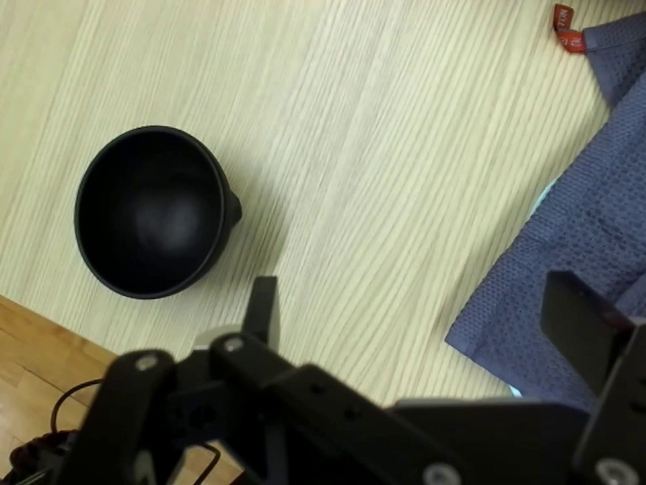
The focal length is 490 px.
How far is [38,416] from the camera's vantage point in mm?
1278

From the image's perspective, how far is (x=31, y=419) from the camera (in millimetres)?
1283

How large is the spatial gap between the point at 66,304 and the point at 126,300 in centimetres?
6.1

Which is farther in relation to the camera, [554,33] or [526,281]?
[554,33]

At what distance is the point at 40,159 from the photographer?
448 mm

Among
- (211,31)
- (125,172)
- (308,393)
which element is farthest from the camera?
(211,31)

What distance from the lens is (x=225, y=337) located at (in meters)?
0.12

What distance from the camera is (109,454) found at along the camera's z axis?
0.264ft

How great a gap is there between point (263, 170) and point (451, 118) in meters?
0.15

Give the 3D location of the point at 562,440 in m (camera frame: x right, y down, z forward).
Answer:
(0.041, 0.034, 0.086)

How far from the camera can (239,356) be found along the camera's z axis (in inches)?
4.21

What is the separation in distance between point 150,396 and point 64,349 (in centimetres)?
135.9

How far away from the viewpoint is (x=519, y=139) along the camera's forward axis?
33.7 centimetres

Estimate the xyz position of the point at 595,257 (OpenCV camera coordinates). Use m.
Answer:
(0.159, 0.009, 0.289)

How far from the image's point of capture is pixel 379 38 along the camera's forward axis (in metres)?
0.37

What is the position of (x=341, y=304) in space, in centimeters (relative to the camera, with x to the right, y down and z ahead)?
(1.4, 4.5, 36.3)

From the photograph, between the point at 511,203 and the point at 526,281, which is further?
the point at 511,203

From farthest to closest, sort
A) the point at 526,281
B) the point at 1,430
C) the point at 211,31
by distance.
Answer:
the point at 1,430, the point at 211,31, the point at 526,281

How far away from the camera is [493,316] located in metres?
0.31

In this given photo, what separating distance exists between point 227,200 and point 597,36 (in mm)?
270

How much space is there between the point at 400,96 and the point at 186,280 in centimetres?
20.2

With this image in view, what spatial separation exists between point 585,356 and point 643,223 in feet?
0.64

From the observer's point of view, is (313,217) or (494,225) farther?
(313,217)
